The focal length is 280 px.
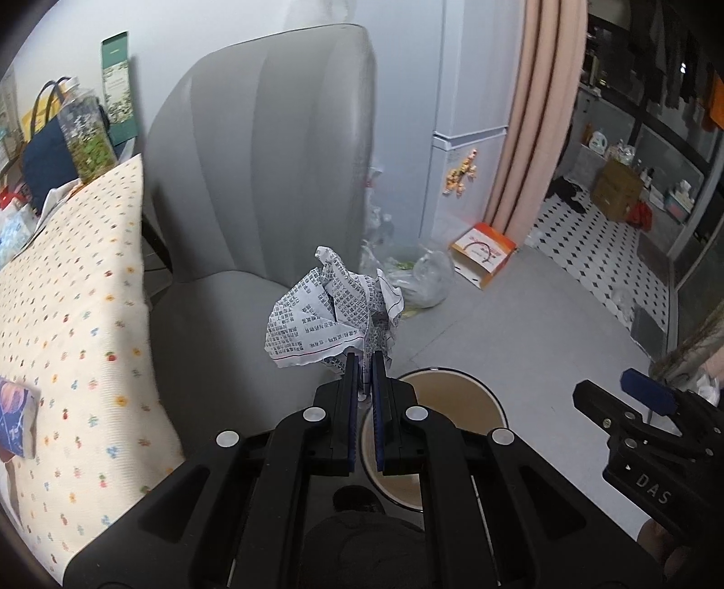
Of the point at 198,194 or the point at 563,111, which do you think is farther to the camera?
the point at 563,111

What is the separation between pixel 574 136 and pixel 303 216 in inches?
89.04

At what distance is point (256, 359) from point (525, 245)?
1.378m

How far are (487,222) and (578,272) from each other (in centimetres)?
60.1

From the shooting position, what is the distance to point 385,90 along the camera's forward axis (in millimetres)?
706

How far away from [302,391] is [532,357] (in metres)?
0.876

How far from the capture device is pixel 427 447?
0.062m

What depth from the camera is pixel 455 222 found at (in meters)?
1.030

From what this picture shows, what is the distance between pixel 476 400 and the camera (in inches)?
17.38

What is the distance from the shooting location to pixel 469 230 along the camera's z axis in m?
1.153

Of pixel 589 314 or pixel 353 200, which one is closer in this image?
pixel 353 200

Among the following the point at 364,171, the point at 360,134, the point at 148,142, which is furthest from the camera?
the point at 148,142

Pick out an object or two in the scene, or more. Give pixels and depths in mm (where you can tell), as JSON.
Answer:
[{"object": "blue packet", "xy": [18, 418]}, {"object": "dotted desk", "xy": [68, 317]}, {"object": "crumpled paper", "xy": [325, 317], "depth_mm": 132}]

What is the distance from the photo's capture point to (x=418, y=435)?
0.234 feet

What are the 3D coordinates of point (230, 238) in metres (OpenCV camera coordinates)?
(-0.265, -0.111, 0.509)

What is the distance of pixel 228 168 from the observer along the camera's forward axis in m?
0.411

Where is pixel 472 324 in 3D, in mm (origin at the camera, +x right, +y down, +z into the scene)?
(412, 111, 982)

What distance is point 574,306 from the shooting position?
3.341ft
